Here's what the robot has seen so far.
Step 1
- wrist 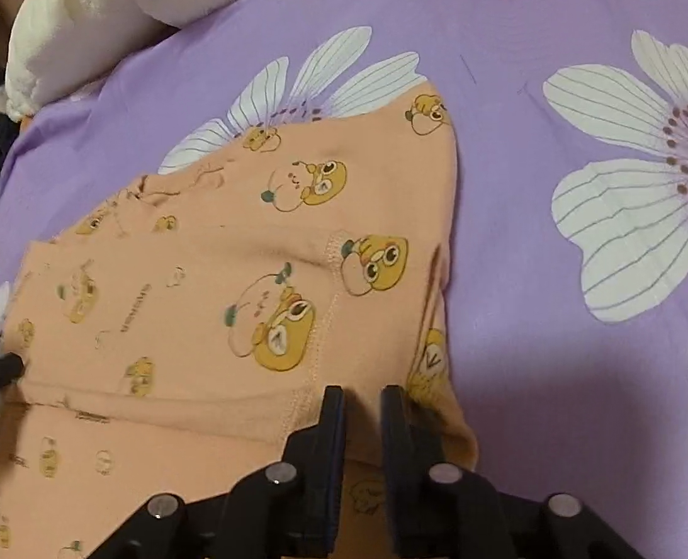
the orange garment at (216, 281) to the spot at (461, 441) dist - 131 millimeters.
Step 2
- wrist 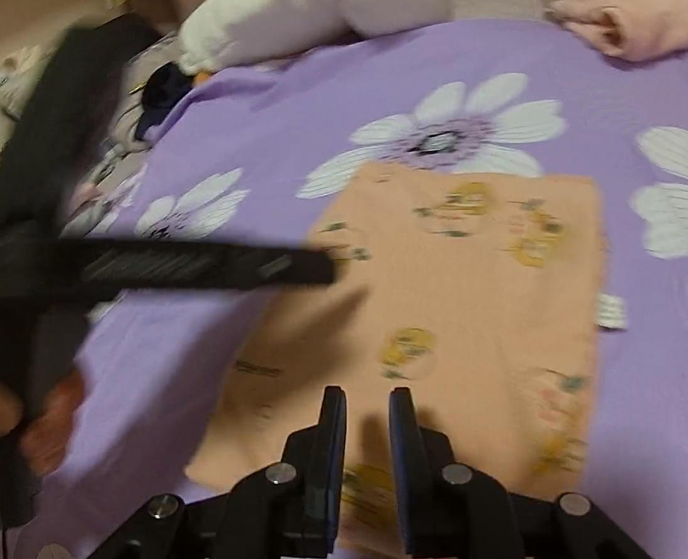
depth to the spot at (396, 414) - 100 millimeters.
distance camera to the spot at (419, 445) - 86 millimeters.
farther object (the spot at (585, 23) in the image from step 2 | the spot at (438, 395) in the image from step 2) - The spot at (585, 23) in the image from step 2.
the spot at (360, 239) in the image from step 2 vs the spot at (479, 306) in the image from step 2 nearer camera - The spot at (479, 306) in the image from step 2.
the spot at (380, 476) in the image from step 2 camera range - 128 millimeters.
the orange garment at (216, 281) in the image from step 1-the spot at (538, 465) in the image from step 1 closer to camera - The spot at (538, 465) in the image from step 1.
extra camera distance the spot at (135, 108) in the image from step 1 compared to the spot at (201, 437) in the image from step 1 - 233 millimeters.
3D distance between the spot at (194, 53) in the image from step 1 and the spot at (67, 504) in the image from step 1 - 415 millimeters.
